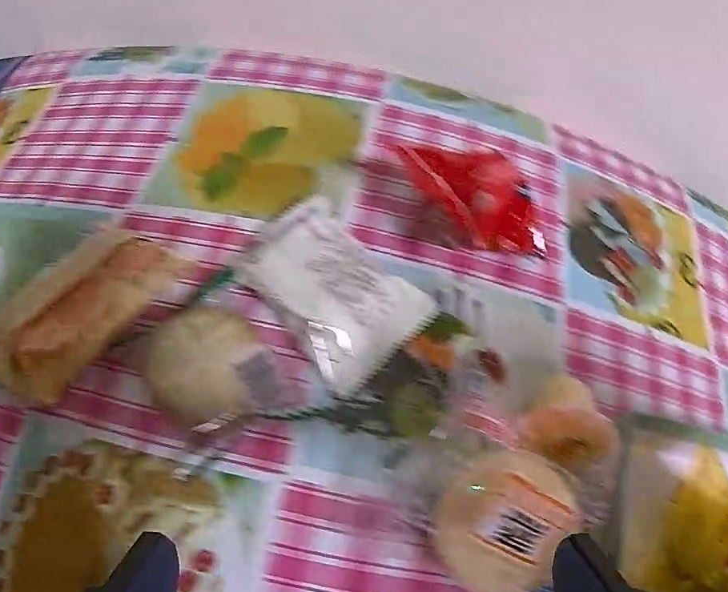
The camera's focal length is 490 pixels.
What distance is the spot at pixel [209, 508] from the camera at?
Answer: 17.1 cm
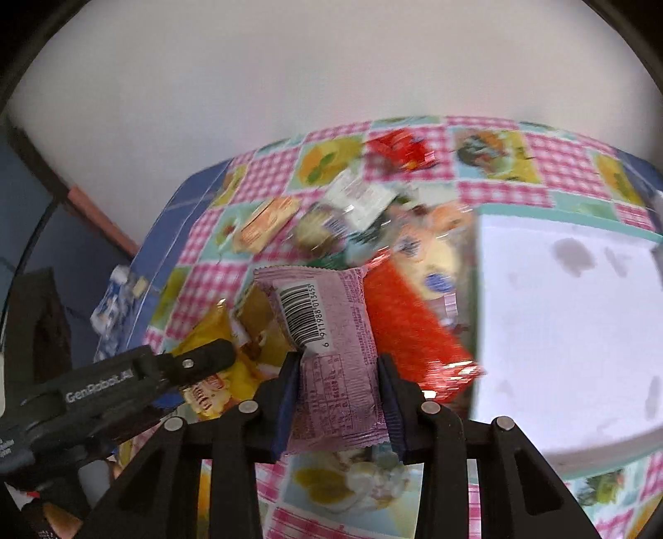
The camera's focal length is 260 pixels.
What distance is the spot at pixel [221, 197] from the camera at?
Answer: 44.0 cm
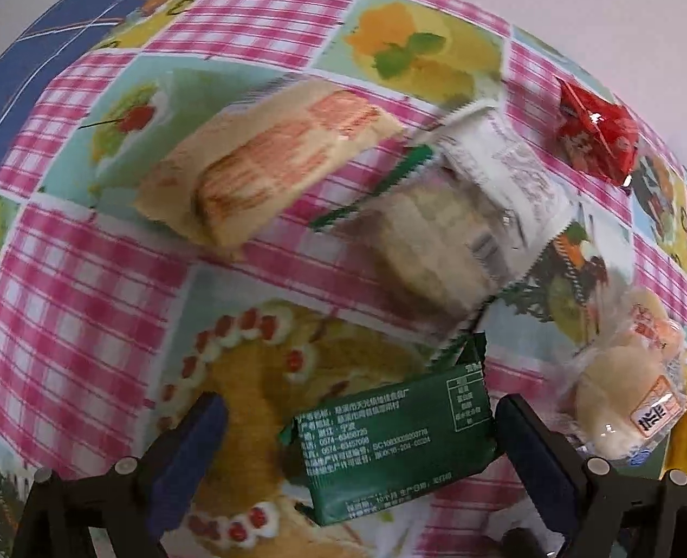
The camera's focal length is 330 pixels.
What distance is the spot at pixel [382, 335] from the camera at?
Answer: 12.9 cm
